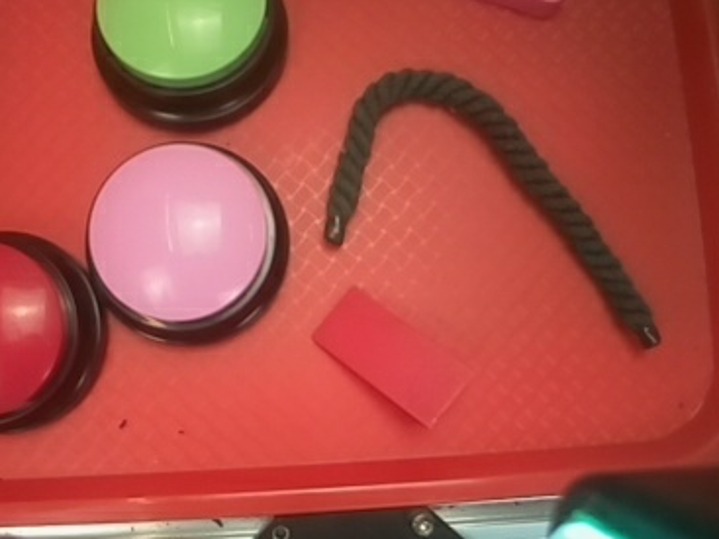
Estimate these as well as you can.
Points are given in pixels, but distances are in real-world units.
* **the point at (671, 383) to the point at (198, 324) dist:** 22 cm
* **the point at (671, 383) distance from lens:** 31 cm
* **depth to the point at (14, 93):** 31 cm
